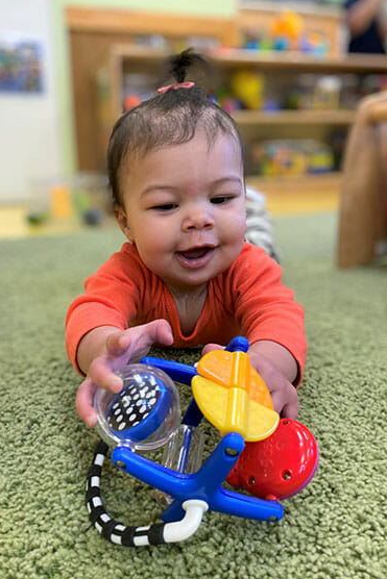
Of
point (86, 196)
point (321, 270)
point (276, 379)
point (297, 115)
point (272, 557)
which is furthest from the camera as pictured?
point (297, 115)

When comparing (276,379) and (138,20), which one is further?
(138,20)

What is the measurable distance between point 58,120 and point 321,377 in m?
2.53

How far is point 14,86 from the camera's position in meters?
2.64

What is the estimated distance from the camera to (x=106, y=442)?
42 centimetres

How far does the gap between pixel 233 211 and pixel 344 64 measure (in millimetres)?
2677

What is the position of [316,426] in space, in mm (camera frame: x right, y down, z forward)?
(131, 146, 534)

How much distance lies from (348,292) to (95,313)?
0.65 m

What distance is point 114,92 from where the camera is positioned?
2.22 meters

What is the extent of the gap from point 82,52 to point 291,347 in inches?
108

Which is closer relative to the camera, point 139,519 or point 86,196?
point 139,519

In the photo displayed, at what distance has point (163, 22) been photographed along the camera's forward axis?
2.86 m

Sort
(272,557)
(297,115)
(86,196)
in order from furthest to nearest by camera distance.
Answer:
1. (297,115)
2. (86,196)
3. (272,557)

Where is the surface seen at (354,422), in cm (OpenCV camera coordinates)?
(17, 14, 54)

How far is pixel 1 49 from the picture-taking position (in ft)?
8.43

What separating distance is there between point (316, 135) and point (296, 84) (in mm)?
342

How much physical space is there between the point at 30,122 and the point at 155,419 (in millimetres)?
2640

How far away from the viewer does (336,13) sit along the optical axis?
3065 millimetres

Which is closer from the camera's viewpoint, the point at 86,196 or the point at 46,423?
the point at 46,423

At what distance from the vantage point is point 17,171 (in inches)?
107

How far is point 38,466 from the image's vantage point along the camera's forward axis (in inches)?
19.0

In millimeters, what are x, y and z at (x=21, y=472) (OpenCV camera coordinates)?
(-165, 175, 477)

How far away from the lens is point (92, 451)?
502 millimetres
